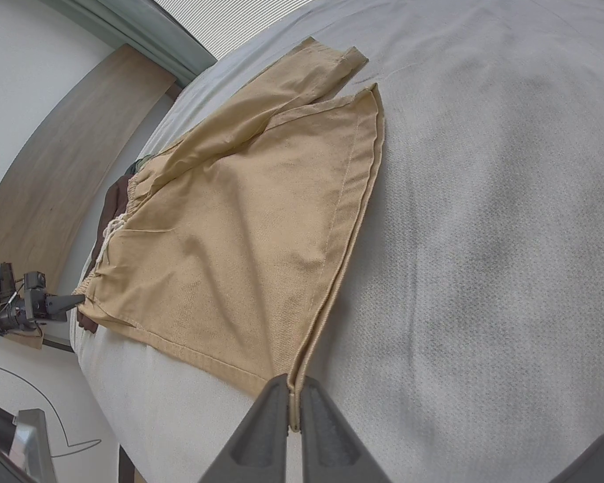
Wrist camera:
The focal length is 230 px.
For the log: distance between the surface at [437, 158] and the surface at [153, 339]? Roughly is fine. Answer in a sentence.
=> The direct distance between the surface at [437, 158] and the surface at [153, 339] works out to 30 cm.
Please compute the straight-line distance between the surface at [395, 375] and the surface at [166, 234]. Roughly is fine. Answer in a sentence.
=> The distance of the surface at [395, 375] from the surface at [166, 234] is about 28 cm.
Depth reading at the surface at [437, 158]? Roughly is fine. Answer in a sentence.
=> The distance between the camera and the surface at [437, 158] comes out to 13 cm.
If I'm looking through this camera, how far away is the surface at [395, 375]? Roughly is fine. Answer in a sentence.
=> The depth of the surface at [395, 375] is 9 cm.
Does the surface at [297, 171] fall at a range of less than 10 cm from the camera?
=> No
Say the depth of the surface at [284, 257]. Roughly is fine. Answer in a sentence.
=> The estimated depth of the surface at [284, 257] from the camera is 15 cm.
